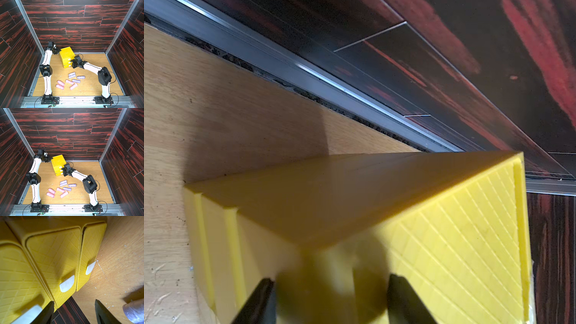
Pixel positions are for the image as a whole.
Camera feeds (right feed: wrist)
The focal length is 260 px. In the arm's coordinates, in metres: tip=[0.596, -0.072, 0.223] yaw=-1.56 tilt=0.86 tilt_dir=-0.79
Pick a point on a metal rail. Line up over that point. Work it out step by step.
Metal rail: at (230, 30)
Spot straight below the gripper: (328, 289)
Error right in the image: about 0.037 m (as if seen from straight overhead; perspective puts the point's pixel left of the landing spot)
Error up in the image: about 0.195 m
Image right, in the arm's axes = (cos(yaw), sin(yaw)) = (cos(-1.56), sin(-1.56)) = (0.011, -1.000)
Image up, in the arm's axes = (-sin(yaw), cos(yaw)) = (1.000, 0.011)
Move = error right * image right + error up * image up = 0.037 * (0.011, -1.000) + 0.195 * (1.000, 0.011) = (0.195, -0.035) m
Target = tip + move = (0.596, -0.072) + (0.195, -0.035) = (0.791, -0.107) m
Length of the move = sqrt(0.195^2 + (-0.035)^2) = 0.198 m
Lined up before the move (within 0.02 m)? 0.198 >= 0.02, so no
